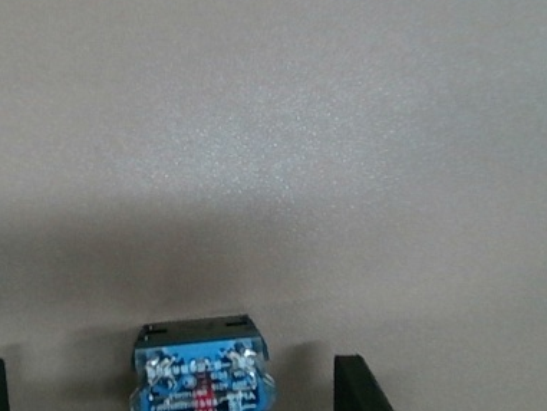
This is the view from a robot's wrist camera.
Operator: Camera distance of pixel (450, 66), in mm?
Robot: It's roughly 181 millimeters from the lens.
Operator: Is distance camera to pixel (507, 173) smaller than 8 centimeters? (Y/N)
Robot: N
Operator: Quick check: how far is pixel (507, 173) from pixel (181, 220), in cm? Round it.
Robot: Straight line: 10 centimeters.
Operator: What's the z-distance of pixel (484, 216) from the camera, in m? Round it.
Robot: That's 0.18 meters.
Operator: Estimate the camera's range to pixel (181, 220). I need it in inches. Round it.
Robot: Around 7 inches.
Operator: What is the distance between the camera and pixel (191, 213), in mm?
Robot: It's about 169 millimeters away.
